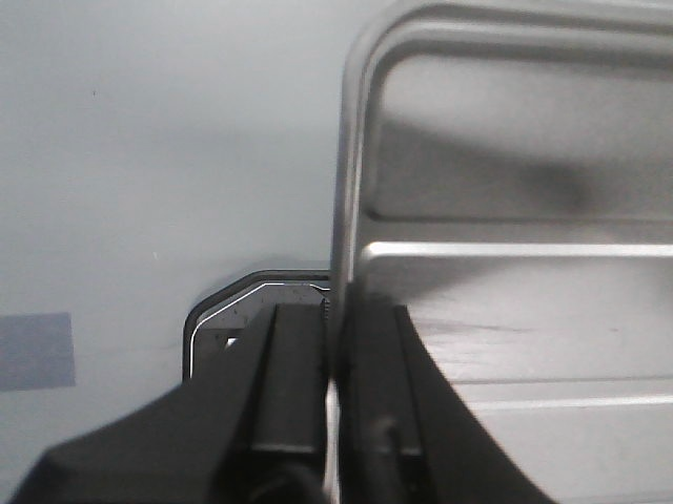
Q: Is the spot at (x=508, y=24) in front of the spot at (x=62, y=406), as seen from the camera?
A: yes
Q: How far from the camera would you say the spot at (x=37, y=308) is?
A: approx. 98.3 cm
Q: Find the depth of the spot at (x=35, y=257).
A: approx. 97.4 cm
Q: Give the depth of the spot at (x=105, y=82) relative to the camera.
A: approx. 92.9 cm
